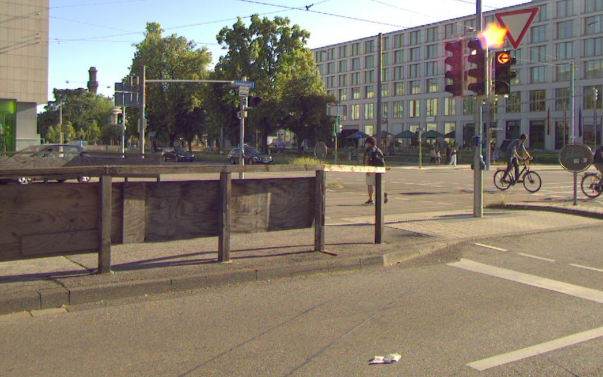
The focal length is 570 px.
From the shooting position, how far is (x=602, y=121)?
271ft

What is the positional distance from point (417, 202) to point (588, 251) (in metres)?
6.20

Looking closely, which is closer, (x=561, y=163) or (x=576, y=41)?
(x=561, y=163)

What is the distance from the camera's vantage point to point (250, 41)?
62.5 metres

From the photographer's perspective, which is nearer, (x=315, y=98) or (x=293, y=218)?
(x=293, y=218)

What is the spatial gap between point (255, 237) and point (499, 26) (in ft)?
22.1

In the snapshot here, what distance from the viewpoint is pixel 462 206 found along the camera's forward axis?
44.2 feet

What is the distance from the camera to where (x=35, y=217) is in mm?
5164

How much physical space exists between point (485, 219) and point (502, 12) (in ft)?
12.7

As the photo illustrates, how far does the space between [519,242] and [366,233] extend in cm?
227

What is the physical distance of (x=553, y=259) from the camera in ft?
26.2

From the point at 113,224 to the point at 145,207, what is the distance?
399mm

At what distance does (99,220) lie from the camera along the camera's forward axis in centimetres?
550

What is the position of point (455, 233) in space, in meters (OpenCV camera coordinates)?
(2.39, 0.65, 9.50)

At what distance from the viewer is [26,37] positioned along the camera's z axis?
35.5 meters

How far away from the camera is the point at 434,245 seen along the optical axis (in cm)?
850

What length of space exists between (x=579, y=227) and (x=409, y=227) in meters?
3.21

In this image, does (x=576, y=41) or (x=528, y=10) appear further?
(x=576, y=41)

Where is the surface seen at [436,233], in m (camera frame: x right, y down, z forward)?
(2.08, 0.66, 9.43)

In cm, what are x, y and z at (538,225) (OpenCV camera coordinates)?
(411, 60, 1082)

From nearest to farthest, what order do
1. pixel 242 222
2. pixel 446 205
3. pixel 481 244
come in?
pixel 242 222
pixel 481 244
pixel 446 205

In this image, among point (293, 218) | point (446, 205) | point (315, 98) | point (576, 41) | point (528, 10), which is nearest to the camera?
point (293, 218)

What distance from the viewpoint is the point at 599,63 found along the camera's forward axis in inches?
3244
